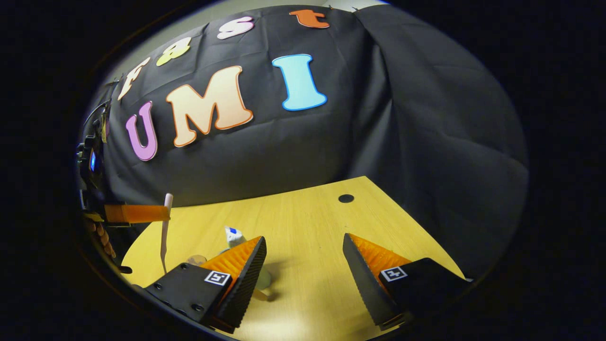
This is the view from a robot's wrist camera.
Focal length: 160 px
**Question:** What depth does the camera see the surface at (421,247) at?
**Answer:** It's 8.8 inches away.

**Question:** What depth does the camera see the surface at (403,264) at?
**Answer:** It's 2.6 inches away.

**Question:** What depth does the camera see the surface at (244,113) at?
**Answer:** It's 20.3 inches away.

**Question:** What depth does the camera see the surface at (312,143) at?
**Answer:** It's 23.5 inches away.

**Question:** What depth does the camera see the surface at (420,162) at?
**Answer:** It's 21.4 inches away.

